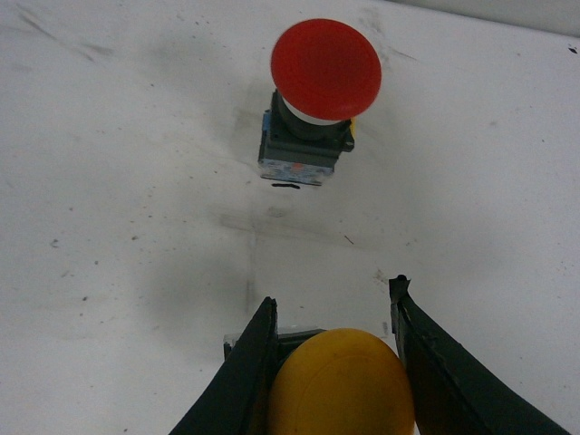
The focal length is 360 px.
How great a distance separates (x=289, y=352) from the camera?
0.090m

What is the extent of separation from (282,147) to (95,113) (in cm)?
10.1

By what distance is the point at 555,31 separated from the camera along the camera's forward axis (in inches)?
9.50

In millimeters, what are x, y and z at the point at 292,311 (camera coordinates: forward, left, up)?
(171, -1, -42)

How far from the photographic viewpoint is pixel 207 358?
0.160m

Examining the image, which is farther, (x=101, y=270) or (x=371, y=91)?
(x=101, y=270)

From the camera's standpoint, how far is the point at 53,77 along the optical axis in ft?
0.593

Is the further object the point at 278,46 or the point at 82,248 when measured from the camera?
the point at 82,248

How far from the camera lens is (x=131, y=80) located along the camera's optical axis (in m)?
0.187

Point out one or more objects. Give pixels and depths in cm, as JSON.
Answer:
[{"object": "red-capped button", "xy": [314, 91], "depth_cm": 11.6}, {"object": "yellow button", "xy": [337, 384], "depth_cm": 7.5}]

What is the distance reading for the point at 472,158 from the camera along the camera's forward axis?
20.8 cm

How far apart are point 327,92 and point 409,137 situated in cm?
10.4

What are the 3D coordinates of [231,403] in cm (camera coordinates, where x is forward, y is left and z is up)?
(6.4, 1.0, -3.2)

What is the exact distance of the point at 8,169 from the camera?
0.546 feet

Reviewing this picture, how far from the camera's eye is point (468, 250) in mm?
193

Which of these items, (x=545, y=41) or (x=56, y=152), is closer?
(x=56, y=152)

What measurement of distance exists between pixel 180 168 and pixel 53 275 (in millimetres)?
75

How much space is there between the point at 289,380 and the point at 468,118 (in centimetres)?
19.9
